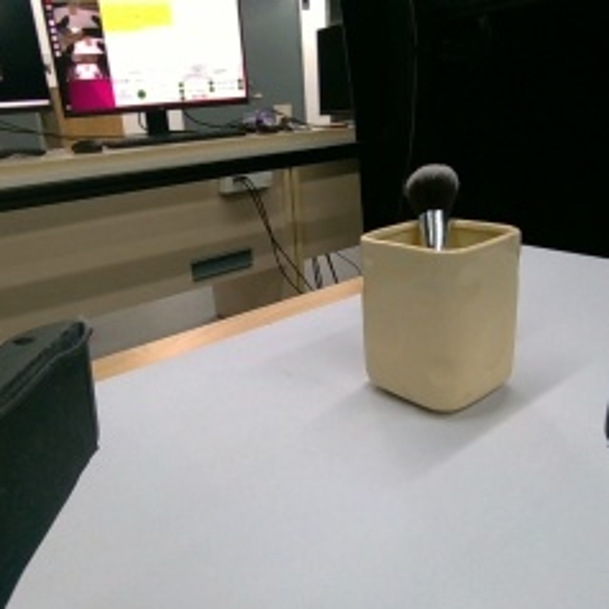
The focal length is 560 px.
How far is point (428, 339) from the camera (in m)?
0.335
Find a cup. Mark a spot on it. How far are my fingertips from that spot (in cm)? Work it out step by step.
Where the fingertips would meet: pixel (337, 342), depth ≈ 11.4 cm
Cup: pixel (441, 313), depth ≈ 32.5 cm
Forward = object depth - fingertip depth = 32.5 - 11.4 = 21.1 cm
Right of the fingertips ≈ 7.9 cm
Down from the fingertips ≈ -0.3 cm
Distance = √(forward² + right² + down²) = √(21.1² + 7.9² + (-0.3)²) = 22.5 cm
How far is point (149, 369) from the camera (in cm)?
45.8
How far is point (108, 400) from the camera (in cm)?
41.1
